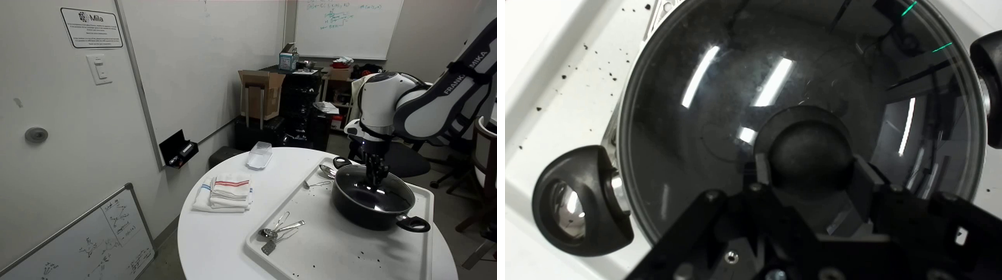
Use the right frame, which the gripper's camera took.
distance from the lid near (688, 151) to the pot handle near (598, 202) (centimetres) = 7.4
the pot handle near (598, 202) estimated length (centimetres) = 7.8
the lid near (688, 151) depth (from camera) (centimetres) = 21.5
the pot handle near (598, 202) distance from lens (centimetres) = 20.8
